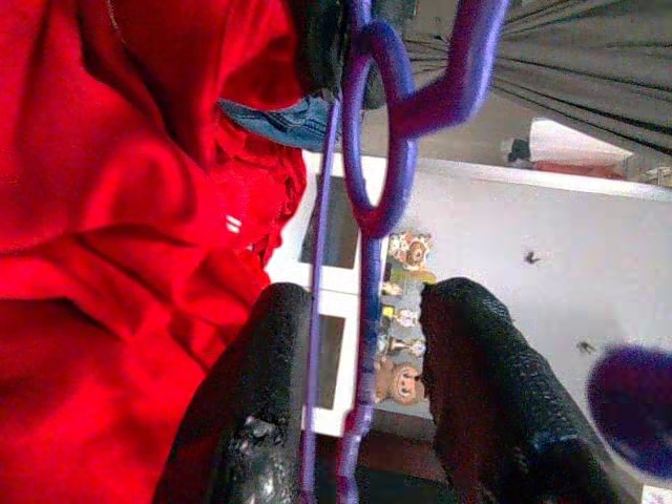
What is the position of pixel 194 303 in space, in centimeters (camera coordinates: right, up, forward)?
(-6.1, -2.5, 18.3)

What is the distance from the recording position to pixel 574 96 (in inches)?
46.48

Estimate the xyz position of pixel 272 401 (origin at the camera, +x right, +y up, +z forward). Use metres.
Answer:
(-0.010, -0.023, 0.064)

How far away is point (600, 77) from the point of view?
3.872 feet

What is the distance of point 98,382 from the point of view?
0.450ft

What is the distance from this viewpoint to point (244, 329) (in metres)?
0.083

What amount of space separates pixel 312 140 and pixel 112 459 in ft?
1.062

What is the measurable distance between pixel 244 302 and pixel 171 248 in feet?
0.150

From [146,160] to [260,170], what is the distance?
0.307m

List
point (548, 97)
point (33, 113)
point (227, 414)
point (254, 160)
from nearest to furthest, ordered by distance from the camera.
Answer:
point (227, 414), point (33, 113), point (254, 160), point (548, 97)

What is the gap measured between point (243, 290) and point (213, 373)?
125 mm

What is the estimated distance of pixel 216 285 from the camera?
0.621 feet

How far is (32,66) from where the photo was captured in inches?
4.29

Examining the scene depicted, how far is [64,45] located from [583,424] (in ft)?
0.479

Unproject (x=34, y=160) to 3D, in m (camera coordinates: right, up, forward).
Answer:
(-0.080, 0.023, 0.111)

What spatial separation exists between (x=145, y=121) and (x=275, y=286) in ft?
0.237

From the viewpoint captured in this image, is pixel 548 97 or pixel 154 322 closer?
pixel 154 322

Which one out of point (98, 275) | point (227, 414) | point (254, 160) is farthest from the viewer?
point (254, 160)

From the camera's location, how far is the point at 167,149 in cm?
13.4

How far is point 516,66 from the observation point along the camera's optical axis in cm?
119.3

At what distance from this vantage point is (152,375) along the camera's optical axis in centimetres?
16.2

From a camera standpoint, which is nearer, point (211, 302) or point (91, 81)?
point (91, 81)

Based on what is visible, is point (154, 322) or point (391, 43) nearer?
point (391, 43)
